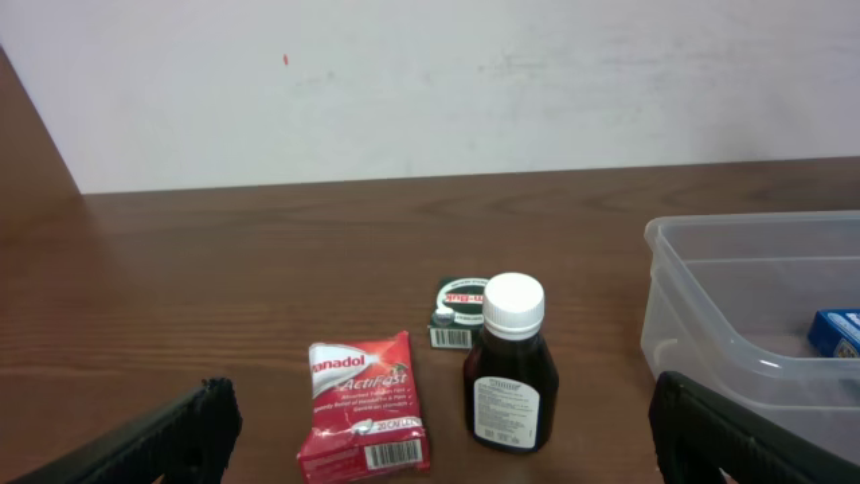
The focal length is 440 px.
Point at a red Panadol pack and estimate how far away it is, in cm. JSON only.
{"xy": [366, 441], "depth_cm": 23.7}
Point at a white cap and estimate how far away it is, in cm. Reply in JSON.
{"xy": [512, 291], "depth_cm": 21.4}
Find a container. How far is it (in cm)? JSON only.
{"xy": [747, 269], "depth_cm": 30.0}
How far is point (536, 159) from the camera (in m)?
0.602
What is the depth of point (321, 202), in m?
0.572
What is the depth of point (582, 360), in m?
0.316
